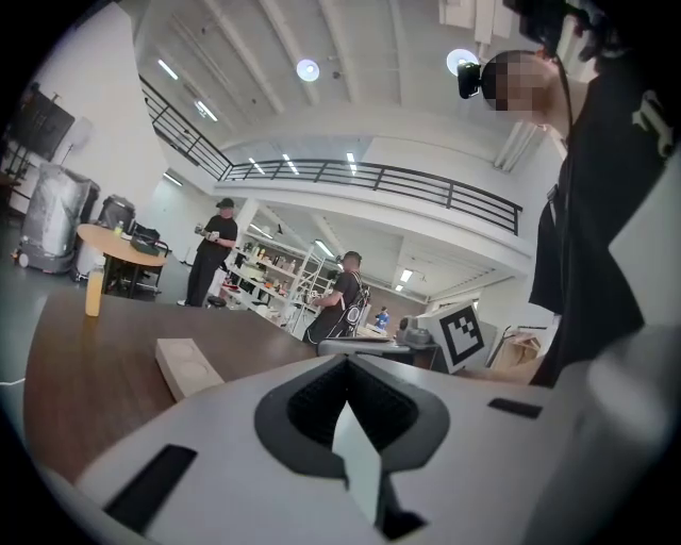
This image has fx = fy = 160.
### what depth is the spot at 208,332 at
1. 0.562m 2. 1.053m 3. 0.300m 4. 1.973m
1

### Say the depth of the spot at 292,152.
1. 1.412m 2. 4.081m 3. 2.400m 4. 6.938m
2

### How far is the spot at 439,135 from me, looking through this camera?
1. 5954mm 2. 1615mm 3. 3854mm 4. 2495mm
4

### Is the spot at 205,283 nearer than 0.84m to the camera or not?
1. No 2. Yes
1

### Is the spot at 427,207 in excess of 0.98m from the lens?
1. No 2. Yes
2

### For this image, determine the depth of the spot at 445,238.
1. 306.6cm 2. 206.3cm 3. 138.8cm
2

